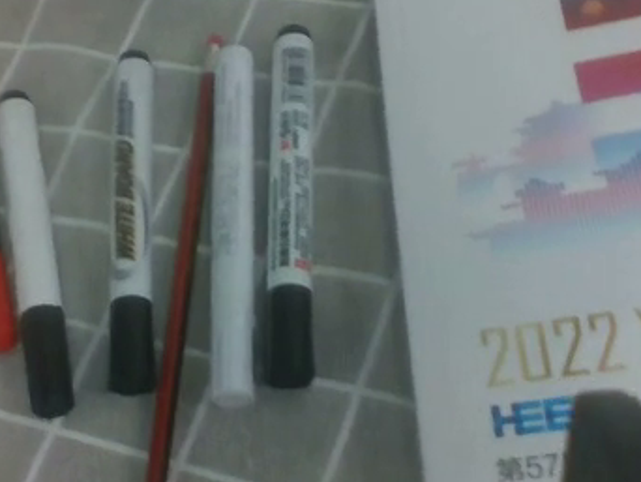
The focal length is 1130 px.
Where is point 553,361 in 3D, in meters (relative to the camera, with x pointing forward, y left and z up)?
(0.338, -0.068, -0.035)

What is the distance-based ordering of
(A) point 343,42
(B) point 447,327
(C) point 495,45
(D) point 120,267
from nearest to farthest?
(B) point 447,327
(D) point 120,267
(C) point 495,45
(A) point 343,42

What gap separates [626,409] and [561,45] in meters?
0.304

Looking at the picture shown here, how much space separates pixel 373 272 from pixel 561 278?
0.207ft

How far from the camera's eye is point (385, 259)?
385 millimetres

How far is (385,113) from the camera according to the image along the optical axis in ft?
1.314

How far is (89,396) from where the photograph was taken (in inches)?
14.49

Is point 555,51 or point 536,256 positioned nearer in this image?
point 536,256

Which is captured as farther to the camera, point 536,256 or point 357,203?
point 357,203

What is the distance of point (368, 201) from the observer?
0.398 m

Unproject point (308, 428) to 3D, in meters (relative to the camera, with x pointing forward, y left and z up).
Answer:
(0.356, 0.004, -0.059)

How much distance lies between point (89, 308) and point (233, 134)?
0.264ft

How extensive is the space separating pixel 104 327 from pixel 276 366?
66mm

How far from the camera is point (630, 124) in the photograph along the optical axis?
1.225 ft

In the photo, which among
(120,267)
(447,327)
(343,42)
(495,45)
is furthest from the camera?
(343,42)

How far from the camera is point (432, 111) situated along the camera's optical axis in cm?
39.5

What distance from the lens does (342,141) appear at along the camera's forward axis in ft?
1.361

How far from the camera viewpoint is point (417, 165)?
0.386 metres

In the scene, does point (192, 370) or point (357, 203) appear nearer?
point (192, 370)

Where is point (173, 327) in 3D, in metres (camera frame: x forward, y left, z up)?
(0.371, 0.049, -0.029)

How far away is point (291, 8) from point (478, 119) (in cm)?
10.3

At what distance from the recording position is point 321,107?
1.399ft

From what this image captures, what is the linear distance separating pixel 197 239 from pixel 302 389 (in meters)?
0.068
